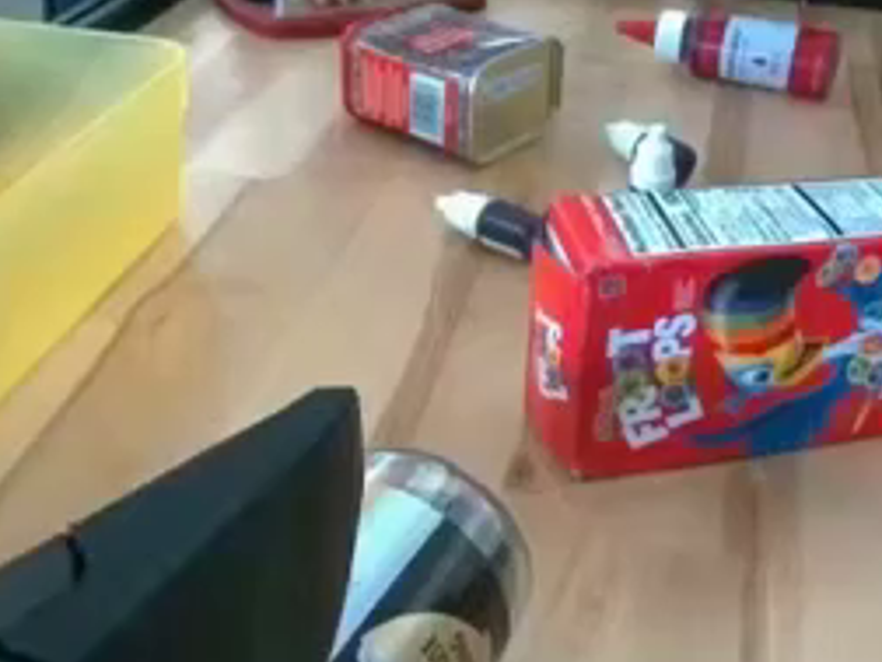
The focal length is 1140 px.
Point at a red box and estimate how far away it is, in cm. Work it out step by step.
Pixel: (747, 306)
Endpoints: (740, 185), (757, 454)
Span in pixels = √((757 − 740)² + (454 − 185)²) = 270 px
Physical span ≈ 7.5 cm
Distance from the camera = focal length × physical span / span in pixels = 1140 × 7.5 / 270 = 31.7 cm
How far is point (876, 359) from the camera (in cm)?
31.7
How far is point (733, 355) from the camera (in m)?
0.302
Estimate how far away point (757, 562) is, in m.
0.283
